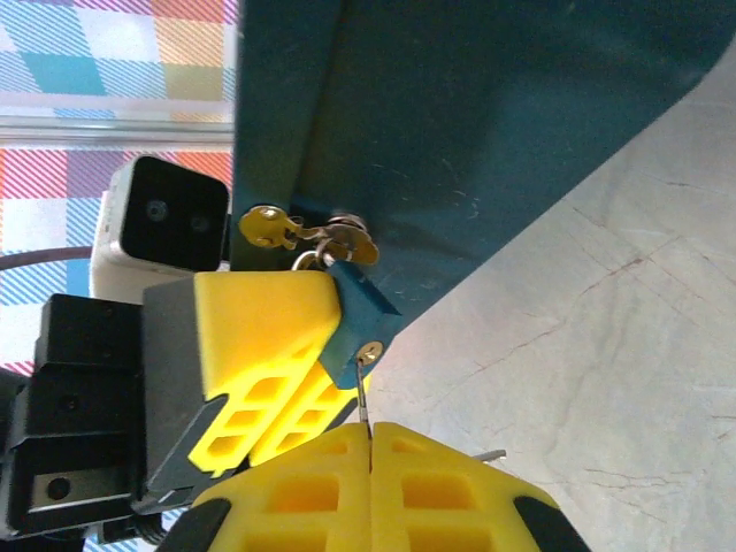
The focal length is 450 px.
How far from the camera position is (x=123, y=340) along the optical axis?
146 millimetres

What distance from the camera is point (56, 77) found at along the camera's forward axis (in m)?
0.656

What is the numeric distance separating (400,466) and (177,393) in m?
0.068

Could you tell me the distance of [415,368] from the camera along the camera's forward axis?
0.282 m

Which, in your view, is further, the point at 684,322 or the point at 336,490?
the point at 684,322

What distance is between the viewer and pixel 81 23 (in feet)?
1.874

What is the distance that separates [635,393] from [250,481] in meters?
0.119

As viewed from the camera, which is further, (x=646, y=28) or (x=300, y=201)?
(x=300, y=201)

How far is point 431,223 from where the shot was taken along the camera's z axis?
11.6 cm

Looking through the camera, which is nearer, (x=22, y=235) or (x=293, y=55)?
(x=293, y=55)

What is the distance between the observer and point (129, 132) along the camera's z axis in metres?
0.777

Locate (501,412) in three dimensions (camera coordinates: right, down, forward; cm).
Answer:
(6.2, 6.0, 19.9)

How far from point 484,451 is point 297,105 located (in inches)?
7.41

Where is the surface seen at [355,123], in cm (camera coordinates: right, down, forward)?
(-0.1, -2.9, 8.6)

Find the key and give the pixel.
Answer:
(363, 408)

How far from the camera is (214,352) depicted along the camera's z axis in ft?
0.345

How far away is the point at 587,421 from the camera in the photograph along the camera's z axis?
153 mm

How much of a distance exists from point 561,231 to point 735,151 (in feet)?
0.189

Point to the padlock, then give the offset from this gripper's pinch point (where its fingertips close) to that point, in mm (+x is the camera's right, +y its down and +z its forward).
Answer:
(357, 323), offset (-3, -24, 17)
